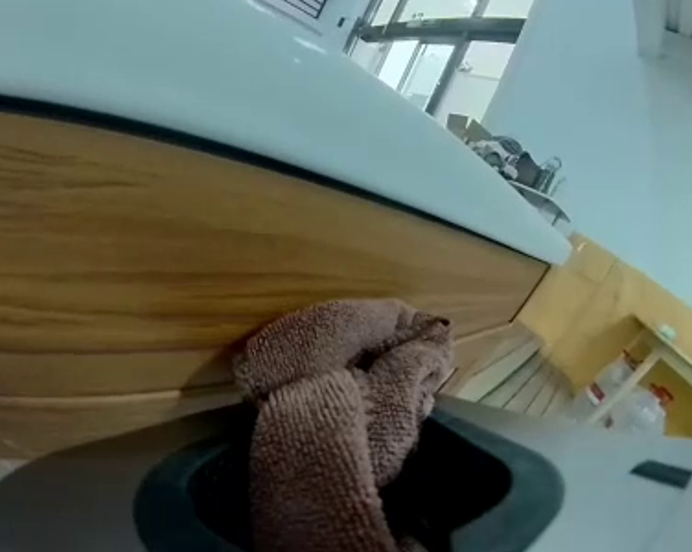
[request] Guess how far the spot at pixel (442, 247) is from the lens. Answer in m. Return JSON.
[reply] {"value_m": 0.112}
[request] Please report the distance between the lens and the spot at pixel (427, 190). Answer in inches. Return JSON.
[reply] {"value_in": 3.5}
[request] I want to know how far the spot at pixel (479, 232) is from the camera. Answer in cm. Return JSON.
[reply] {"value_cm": 11.6}
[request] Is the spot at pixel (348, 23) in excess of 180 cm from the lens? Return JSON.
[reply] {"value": true}
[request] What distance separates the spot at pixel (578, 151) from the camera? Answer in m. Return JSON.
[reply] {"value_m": 1.754}
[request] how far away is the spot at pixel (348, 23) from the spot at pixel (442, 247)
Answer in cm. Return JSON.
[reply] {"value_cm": 600.5}
